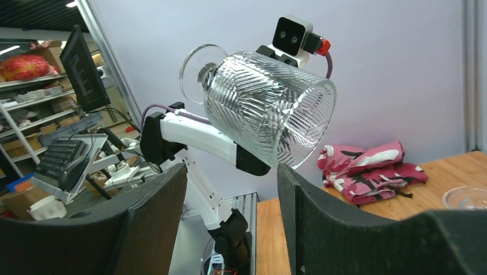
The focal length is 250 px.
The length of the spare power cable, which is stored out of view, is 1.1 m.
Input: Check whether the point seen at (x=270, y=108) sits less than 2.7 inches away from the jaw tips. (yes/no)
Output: Yes.
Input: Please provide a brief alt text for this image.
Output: Robot arm beside a clear ribbed container
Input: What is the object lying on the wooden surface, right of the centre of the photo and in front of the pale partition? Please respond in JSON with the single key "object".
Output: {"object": "red and white patterned cloth"}
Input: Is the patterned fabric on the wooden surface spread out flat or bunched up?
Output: Bunched up
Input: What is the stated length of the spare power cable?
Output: The spare power cable is stated to be 1.1 m long.
